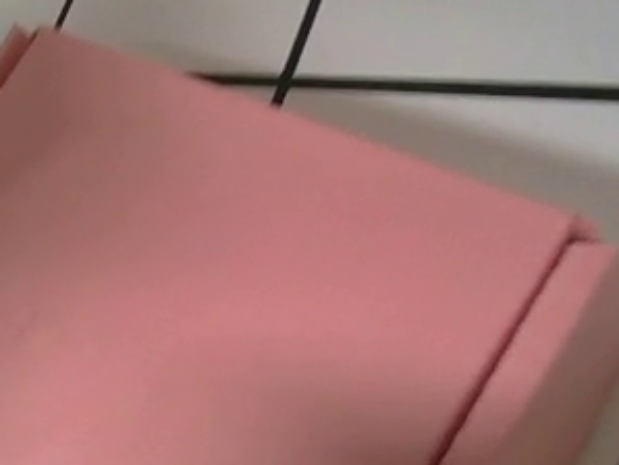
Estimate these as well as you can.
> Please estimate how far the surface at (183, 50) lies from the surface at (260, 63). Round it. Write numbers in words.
three centimetres
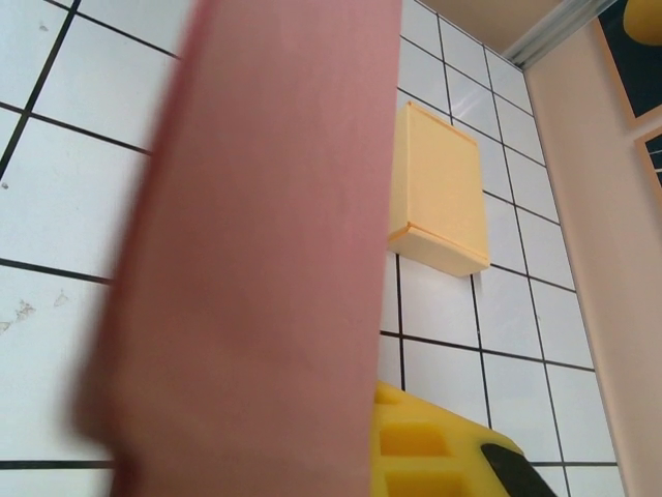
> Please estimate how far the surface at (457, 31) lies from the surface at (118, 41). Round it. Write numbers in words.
fifty-one centimetres
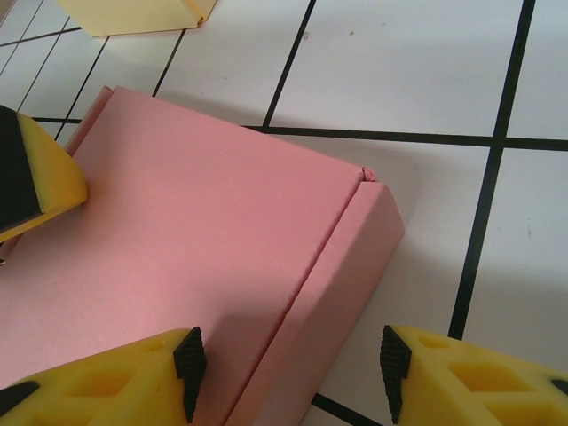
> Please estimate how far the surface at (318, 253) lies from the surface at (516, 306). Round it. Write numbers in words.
six centimetres
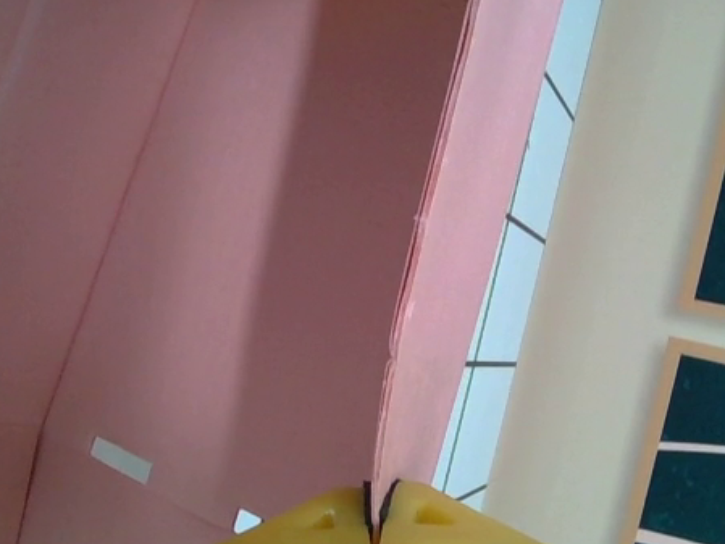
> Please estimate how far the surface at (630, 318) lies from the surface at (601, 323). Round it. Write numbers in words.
two centimetres
